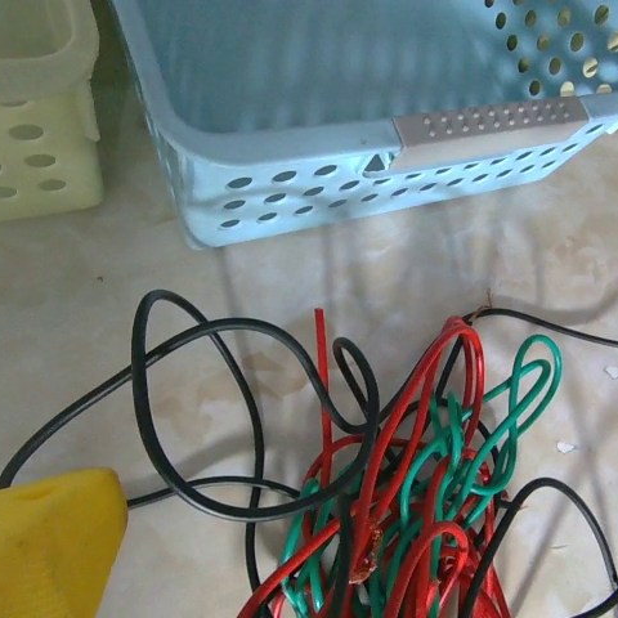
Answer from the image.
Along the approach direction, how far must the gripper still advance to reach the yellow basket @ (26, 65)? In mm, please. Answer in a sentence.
The remaining forward travel before the fingers are even with the yellow basket @ (26, 65) is 62 millimetres.
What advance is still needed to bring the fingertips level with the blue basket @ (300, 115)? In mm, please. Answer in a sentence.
The gripper's remaining advance to be level with the blue basket @ (300, 115) is 185 millimetres.
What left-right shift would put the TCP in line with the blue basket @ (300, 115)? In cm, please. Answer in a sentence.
Laterally, the blue basket @ (300, 115) lies away from the gripper tips by 3.5 centimetres left.
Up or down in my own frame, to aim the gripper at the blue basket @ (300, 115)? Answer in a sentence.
In the gripper's own frame, pointing straight at the blue basket @ (300, 115) requires the gripper to move up.
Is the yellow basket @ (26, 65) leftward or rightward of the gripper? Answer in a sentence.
To grasp the yellow basket @ (26, 65), the jaws have to slide left.
